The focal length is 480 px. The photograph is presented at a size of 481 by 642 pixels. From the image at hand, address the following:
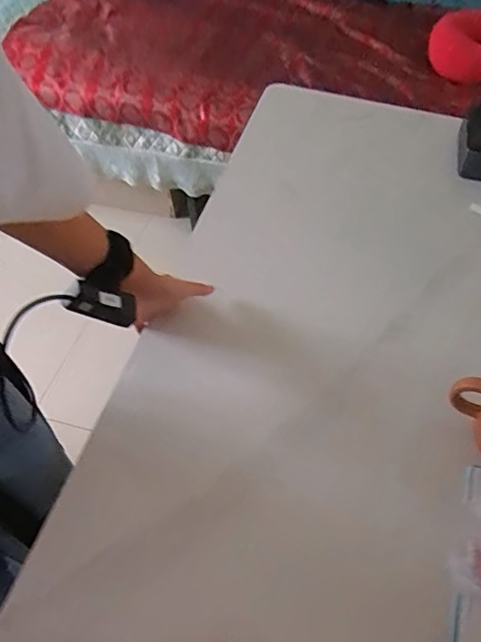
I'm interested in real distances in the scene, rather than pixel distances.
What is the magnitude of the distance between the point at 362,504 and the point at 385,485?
0.033 metres

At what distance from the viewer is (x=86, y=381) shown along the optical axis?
0.783 m

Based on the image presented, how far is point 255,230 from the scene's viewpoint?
1.371m

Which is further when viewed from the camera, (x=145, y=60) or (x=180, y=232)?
(x=180, y=232)

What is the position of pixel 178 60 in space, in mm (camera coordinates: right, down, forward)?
(-165, -735, 1627)

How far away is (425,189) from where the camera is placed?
887 millimetres

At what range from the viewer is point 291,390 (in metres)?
0.572

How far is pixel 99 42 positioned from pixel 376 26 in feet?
2.732

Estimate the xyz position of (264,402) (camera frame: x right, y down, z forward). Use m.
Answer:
(0.030, 0.100, 0.576)

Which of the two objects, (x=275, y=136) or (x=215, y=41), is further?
(x=215, y=41)

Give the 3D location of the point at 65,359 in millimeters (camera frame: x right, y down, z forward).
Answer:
(-266, 67, 789)

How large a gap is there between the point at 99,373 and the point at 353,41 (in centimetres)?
133.7

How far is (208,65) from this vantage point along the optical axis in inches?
62.10

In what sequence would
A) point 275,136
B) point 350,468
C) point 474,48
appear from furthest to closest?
point 474,48 > point 275,136 > point 350,468

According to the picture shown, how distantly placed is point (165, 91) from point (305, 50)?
1.412ft

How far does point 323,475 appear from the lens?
510 mm

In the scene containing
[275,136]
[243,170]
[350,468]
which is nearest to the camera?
[350,468]

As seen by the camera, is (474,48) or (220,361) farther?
(474,48)

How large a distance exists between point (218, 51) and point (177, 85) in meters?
0.179

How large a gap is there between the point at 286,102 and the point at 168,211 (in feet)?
2.813

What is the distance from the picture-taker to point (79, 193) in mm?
351

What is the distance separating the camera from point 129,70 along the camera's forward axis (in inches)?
62.26

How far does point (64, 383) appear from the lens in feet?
2.557
